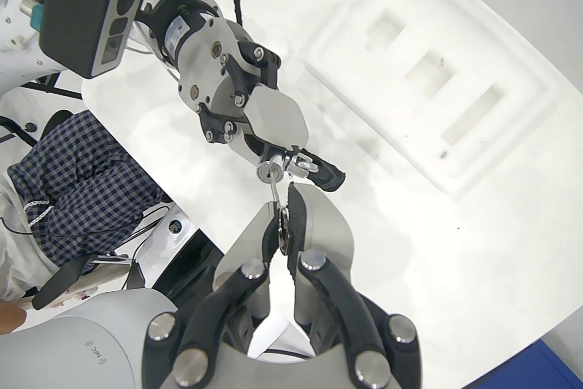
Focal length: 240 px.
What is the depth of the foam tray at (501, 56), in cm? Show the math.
Physical size ≈ 22.9 cm
Edge pixels: (377, 131), (488, 7)
Size in the image = √((488 − 377)² + (131 − 7)²) = 166 px
Depth = focal length × physical size / size in the image = 240 × 22.9 / 166 = 33.1 cm
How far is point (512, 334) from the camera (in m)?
0.38
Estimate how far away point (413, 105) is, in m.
0.35
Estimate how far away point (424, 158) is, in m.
0.35
